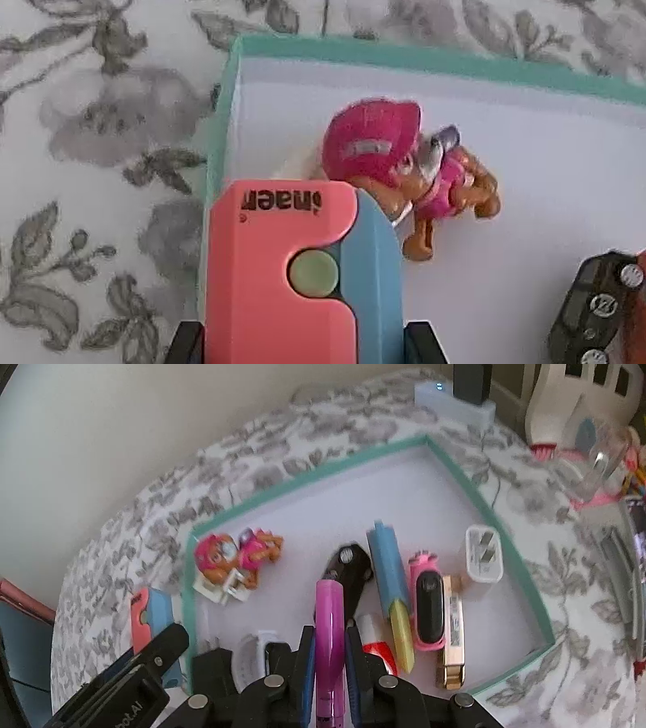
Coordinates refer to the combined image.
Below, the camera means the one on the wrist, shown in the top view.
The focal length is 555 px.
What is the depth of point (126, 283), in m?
0.212
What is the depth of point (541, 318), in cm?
21.8
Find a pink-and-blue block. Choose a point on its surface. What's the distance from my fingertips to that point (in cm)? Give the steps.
Where the fingertips would meet: pixel (298, 340), depth ≈ 13.1 cm
Pink-and-blue block: pixel (301, 343), depth ≈ 10.8 cm
Forward = object depth - fingertip depth = 10.8 - 13.1 = -2.3 cm
Right of the fingertips ≈ 0.1 cm
Down from the fingertips ≈ -0.6 cm
Total distance = √(forward² + right² + down²) = √((-2.3)² + 0.1² + (-0.6)²) = 2.4 cm
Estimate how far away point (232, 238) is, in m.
0.115
